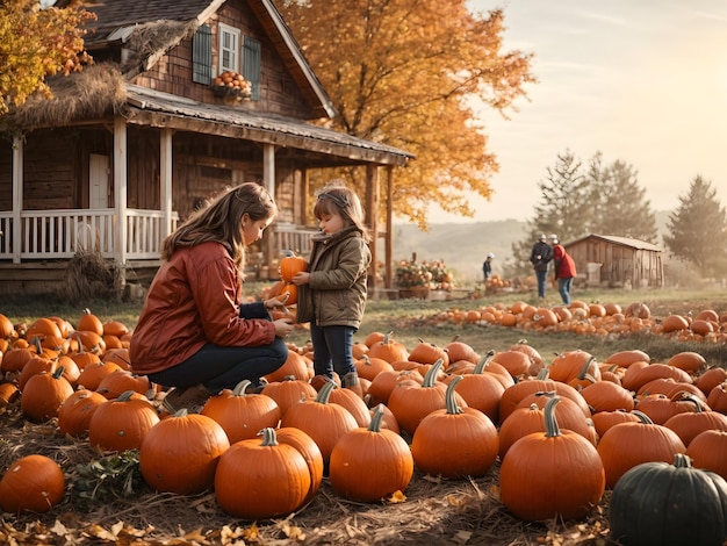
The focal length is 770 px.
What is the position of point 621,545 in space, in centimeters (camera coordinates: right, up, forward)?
(93, -98, 275)

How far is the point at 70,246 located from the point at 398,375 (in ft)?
33.1

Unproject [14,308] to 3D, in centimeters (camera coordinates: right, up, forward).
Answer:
(-529, -54, 1162)

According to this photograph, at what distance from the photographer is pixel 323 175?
79.8 feet

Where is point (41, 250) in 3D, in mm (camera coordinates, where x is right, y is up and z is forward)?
(-5804, 408, 13812)

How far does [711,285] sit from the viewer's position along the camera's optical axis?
113 feet

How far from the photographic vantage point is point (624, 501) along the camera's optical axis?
109 inches

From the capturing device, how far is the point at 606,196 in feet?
176

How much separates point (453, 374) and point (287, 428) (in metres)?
1.68

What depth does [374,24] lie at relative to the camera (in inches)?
876

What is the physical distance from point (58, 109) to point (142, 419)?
987 centimetres

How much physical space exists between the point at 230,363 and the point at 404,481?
45.7 inches

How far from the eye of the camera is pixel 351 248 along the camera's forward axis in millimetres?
4914

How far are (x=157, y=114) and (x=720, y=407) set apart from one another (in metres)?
10.1

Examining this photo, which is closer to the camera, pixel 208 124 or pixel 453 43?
pixel 208 124

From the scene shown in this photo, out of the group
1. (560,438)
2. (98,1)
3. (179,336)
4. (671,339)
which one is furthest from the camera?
(98,1)

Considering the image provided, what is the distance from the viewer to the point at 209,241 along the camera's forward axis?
3916 millimetres

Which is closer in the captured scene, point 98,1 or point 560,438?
point 560,438

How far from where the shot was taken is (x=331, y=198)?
496cm

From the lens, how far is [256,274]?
615 inches

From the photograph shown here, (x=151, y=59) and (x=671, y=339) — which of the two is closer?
(x=671, y=339)

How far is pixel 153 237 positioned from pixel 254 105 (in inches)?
201

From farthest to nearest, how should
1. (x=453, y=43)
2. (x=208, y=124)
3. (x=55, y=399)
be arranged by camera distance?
(x=453, y=43) > (x=208, y=124) > (x=55, y=399)
